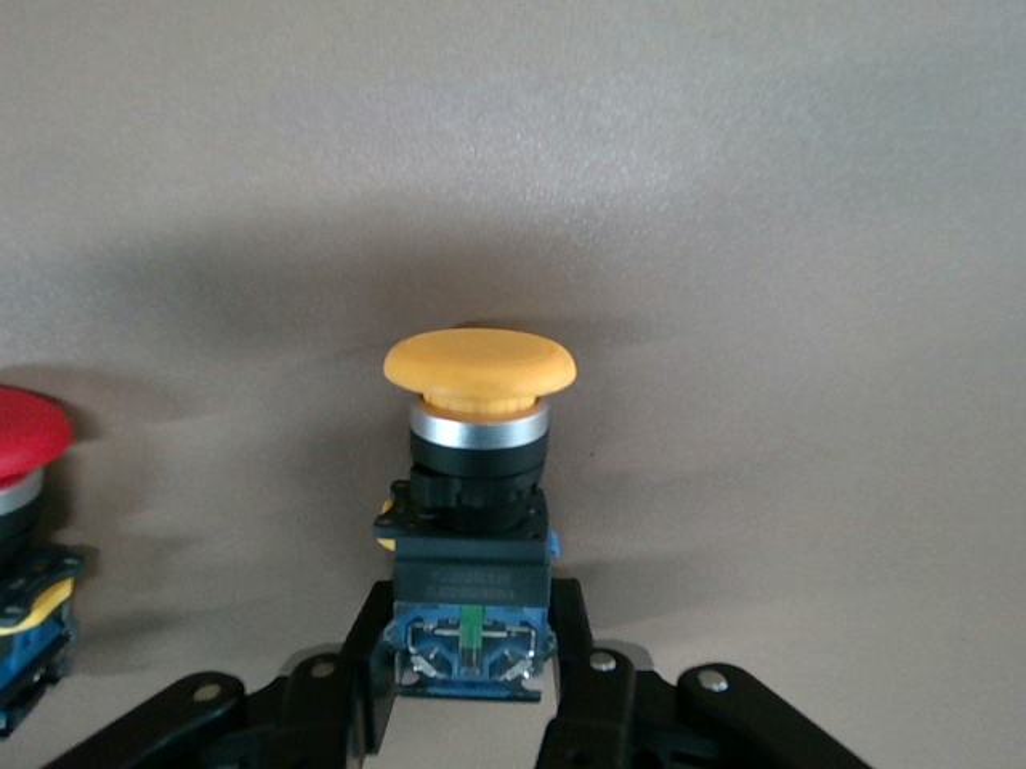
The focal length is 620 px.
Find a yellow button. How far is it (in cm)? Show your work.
Position in the image: (472, 372)
Endpoints: (385, 374), (574, 374)
Apparent size = 574 - 385 = 189 px
Actual size ≈ 4.0 cm
Distance = focal length * actual size / apparent size = 620 * 4.0 / 189 = 13.1 cm
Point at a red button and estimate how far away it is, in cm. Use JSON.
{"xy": [34, 423], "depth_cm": 13.2}
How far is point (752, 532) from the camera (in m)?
0.161
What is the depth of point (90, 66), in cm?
12.7
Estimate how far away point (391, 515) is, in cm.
13.4
